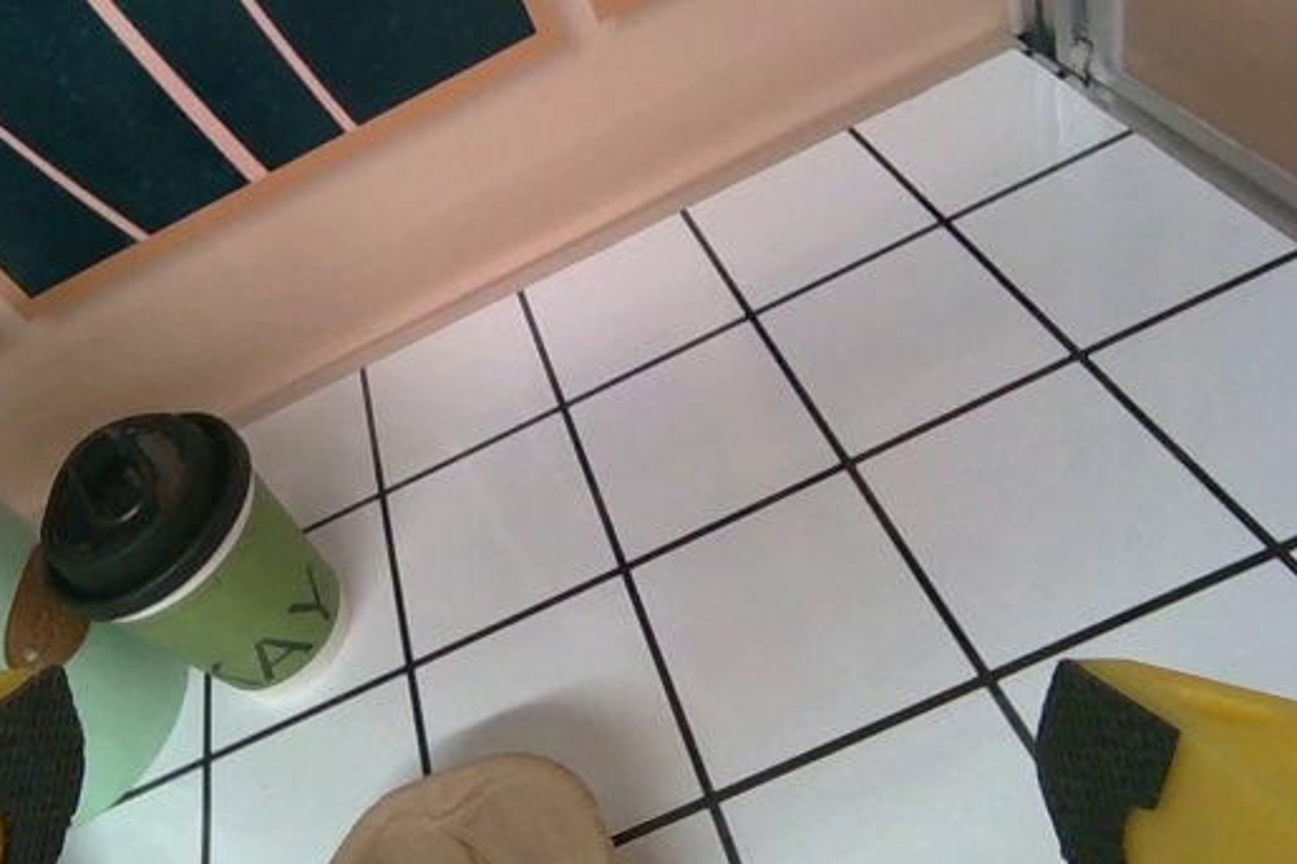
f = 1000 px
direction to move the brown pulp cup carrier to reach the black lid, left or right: left
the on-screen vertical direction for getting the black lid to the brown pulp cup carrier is down
